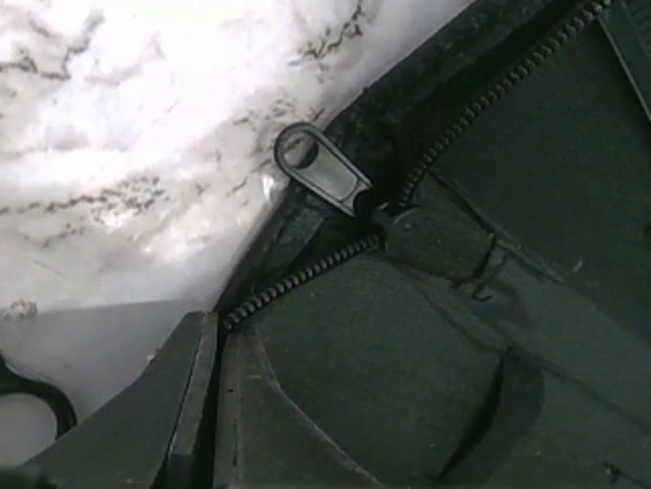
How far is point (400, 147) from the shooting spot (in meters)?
0.154

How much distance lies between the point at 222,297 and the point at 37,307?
0.036 metres

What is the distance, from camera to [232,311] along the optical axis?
15.1 cm

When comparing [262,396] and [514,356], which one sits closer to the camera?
[262,396]

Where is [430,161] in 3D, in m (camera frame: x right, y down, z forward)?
(0.020, -0.016, 0.155)

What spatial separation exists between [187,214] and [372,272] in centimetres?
4.2

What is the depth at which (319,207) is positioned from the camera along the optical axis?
0.508ft

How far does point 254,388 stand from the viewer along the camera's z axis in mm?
106

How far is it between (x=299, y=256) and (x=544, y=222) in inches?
2.38

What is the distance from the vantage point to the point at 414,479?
195 mm

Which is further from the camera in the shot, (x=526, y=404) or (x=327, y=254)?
(x=526, y=404)

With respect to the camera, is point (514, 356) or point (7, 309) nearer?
point (7, 309)

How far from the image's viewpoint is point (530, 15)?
141mm

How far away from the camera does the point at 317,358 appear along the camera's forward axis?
166 millimetres

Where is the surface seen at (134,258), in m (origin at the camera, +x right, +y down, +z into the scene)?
(-0.035, 0.003, 0.141)

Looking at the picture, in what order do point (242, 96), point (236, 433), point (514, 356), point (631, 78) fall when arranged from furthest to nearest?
point (514, 356)
point (631, 78)
point (242, 96)
point (236, 433)

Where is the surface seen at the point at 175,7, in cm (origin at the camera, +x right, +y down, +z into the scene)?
(-2.5, -4.0, 13.2)

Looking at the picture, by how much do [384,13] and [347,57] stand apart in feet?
0.038

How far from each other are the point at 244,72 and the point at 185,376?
0.060 meters

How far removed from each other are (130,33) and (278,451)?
77mm

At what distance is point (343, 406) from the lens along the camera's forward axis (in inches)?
6.87

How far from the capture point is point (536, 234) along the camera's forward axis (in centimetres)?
18.3

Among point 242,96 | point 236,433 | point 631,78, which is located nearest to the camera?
point 236,433
